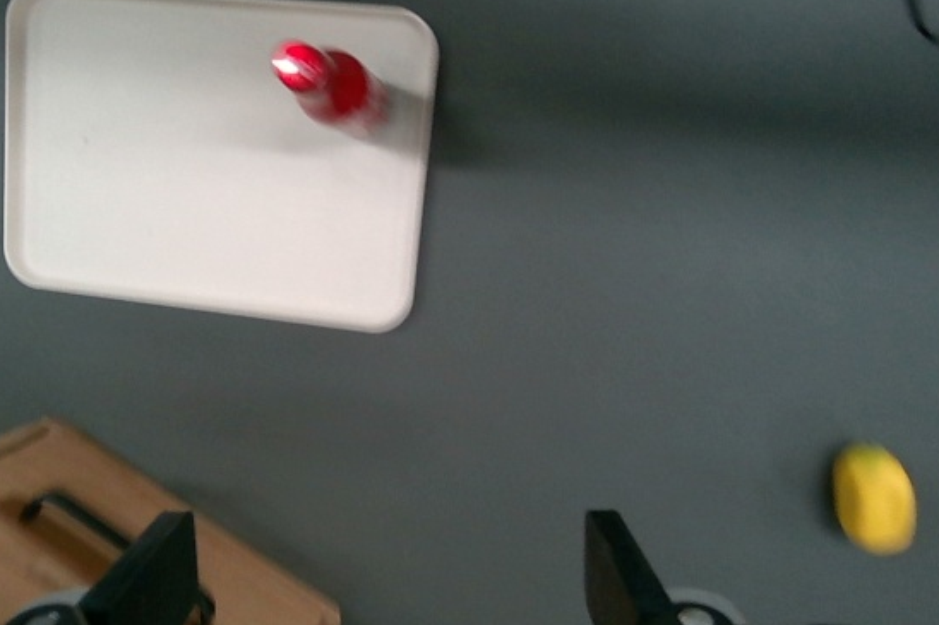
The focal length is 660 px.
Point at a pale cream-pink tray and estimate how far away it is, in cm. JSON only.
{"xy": [179, 177], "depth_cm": 57.7}
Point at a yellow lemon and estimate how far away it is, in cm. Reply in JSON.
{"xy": [873, 497], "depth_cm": 51.3}
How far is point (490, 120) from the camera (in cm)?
54.6
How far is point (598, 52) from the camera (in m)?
0.531
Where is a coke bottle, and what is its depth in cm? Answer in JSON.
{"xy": [326, 81], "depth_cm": 39.4}
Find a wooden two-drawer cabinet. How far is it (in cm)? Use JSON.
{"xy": [74, 553], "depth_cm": 49.5}
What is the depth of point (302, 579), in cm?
61.8
